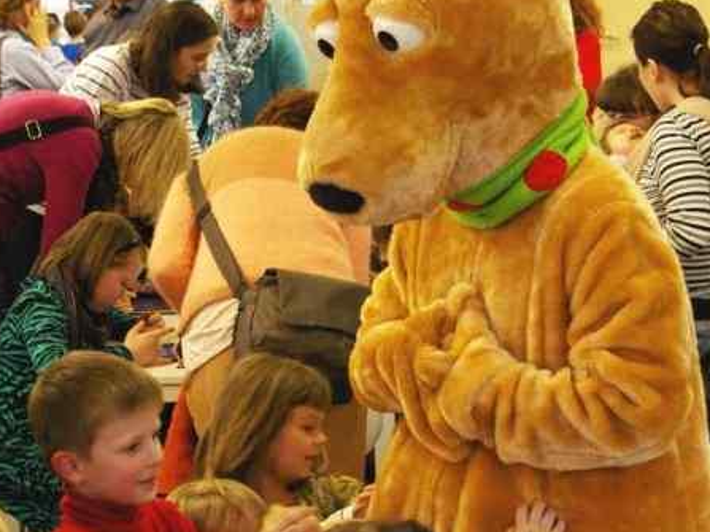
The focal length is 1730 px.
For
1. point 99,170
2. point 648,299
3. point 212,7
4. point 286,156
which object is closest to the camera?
point 648,299

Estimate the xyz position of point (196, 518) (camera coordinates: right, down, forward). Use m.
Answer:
(-0.28, 0.45, 3.07)

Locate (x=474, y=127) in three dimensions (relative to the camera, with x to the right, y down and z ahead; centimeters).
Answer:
(17, -19, 241)

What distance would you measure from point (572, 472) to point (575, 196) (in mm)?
393

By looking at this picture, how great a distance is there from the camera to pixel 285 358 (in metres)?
3.49

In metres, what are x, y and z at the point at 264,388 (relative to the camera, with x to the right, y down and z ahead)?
(-0.17, 0.23, 3.31)

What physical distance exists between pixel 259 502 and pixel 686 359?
107cm

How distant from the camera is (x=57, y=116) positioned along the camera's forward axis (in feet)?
15.6

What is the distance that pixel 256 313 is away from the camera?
3602 millimetres

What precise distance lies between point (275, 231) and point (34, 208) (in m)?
1.40

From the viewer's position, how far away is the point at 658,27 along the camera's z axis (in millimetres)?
4469

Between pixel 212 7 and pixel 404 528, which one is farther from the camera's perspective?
pixel 212 7

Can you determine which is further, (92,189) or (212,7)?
(212,7)

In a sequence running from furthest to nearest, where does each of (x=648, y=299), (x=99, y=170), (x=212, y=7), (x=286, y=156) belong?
(x=212, y=7) > (x=99, y=170) > (x=286, y=156) > (x=648, y=299)

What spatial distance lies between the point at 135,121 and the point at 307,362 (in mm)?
1471

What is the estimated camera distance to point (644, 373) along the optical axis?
2303 mm

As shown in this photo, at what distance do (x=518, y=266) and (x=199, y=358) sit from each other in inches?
56.4

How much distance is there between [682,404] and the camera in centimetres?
234

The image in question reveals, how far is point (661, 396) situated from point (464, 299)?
33 centimetres

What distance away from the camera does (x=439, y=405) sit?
7.99ft

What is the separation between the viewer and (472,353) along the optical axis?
2399 mm

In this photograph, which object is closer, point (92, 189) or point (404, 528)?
point (404, 528)

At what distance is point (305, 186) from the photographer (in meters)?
2.43
